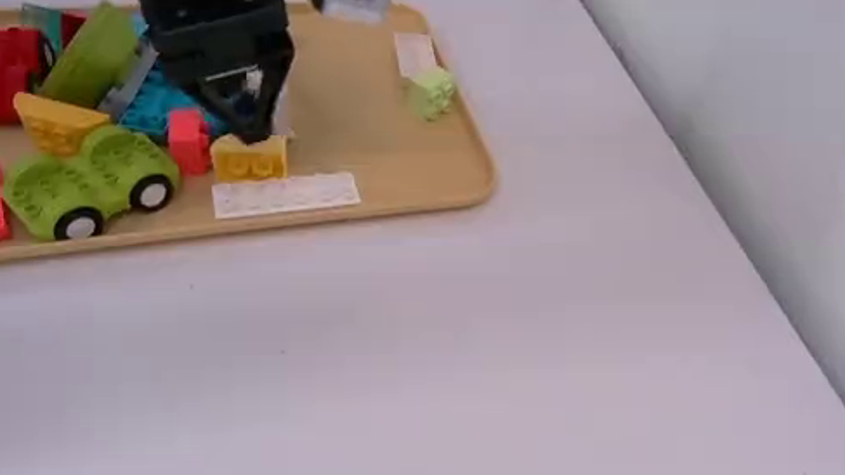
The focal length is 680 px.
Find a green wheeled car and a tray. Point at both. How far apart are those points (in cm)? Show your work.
Green wheeled car: at (63, 198), depth ≈ 40.7 cm
Tray: at (410, 163), depth ≈ 51.4 cm
Difference across the image ≈ 20.3 cm
Depth difference = 51.4 − 40.7 = 10.7 cm
Total distance = √(difference across the image² + depth difference²) = √(20.3² + 10.7²) = 22.9 cm
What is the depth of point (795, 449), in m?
0.419
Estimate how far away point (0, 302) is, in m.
0.390
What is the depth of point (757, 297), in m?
0.495
